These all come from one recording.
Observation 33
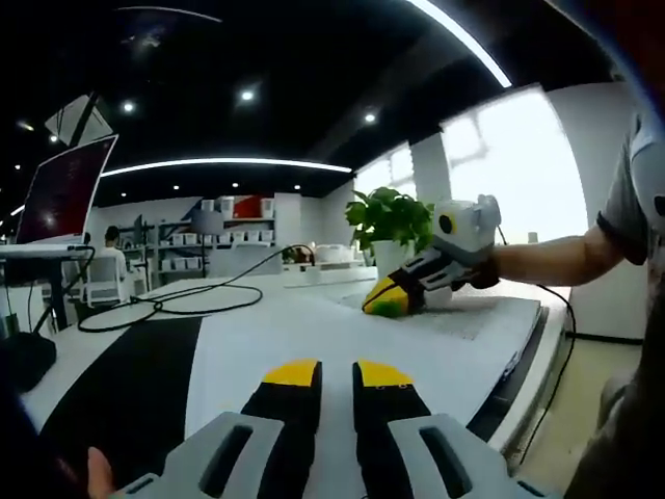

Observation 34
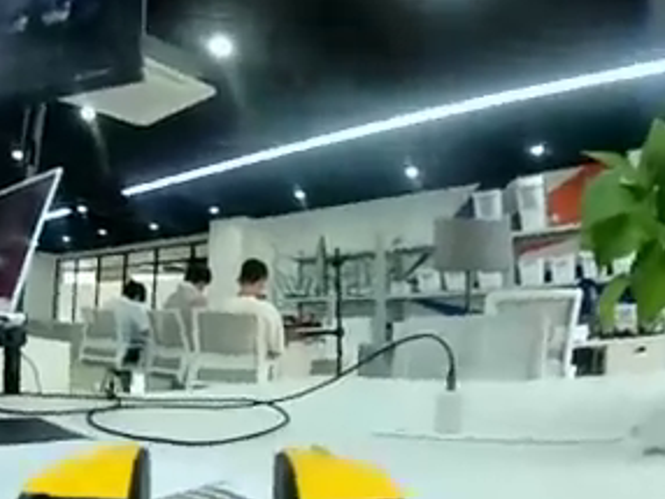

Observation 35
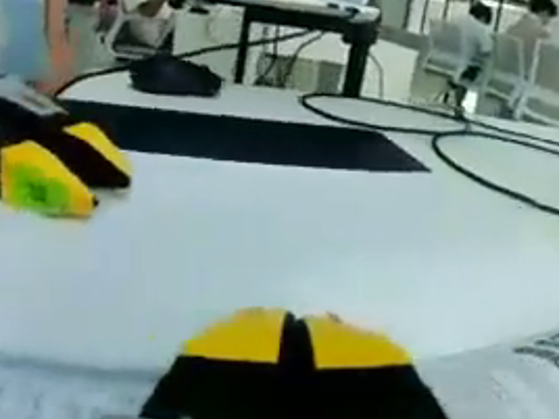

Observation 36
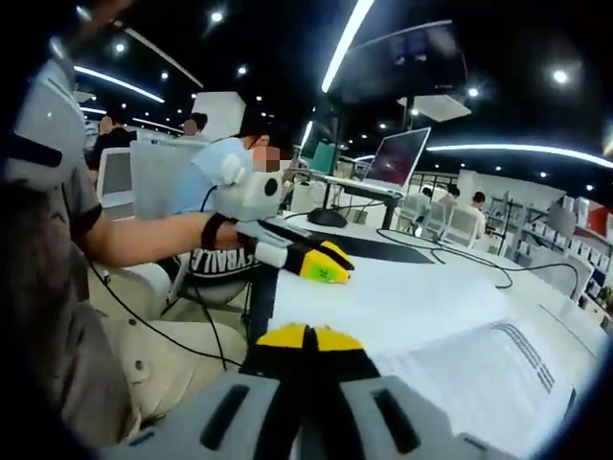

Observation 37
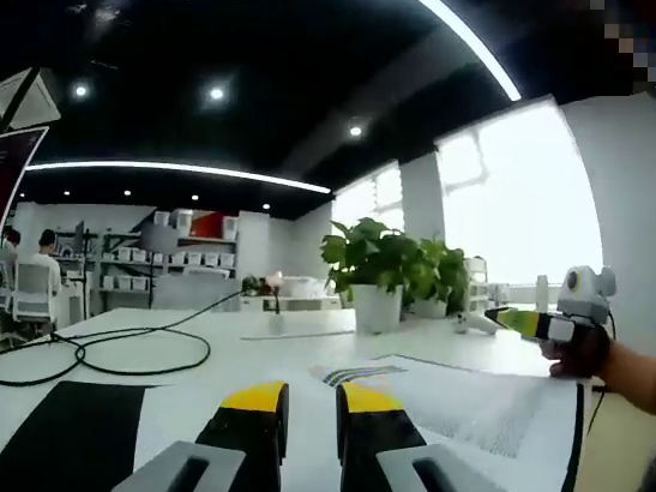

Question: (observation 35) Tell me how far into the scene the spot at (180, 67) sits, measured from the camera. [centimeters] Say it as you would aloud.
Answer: Forty-five centimetres

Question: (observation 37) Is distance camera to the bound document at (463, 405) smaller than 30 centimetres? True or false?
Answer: True

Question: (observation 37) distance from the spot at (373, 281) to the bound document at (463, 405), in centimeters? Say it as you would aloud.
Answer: Fifty centimetres

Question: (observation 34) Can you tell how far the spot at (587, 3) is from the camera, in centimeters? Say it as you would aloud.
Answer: Two hundred seventy-nine centimetres

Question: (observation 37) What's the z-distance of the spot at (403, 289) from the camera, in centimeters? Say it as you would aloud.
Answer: Seventy-three centimetres

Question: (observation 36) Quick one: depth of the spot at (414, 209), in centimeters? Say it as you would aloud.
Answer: Three hundred ninety-five centimetres

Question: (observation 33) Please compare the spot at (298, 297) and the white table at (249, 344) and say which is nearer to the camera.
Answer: The white table at (249, 344)

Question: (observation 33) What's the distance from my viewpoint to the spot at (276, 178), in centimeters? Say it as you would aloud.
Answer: Four hundred seventy-six centimetres

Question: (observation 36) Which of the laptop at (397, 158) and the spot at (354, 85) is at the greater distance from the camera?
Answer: The spot at (354, 85)

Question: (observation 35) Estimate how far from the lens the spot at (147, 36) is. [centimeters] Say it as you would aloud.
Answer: Two hundred twenty-six centimetres

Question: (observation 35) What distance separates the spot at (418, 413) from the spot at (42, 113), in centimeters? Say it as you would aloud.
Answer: Twenty-five centimetres

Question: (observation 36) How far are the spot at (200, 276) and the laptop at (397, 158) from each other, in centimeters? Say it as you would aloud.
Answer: Eighty-two centimetres

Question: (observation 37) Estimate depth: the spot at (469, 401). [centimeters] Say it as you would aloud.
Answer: Nineteen centimetres

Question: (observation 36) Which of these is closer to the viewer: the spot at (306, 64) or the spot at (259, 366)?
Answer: The spot at (259, 366)

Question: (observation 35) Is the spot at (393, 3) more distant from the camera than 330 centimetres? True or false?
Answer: True

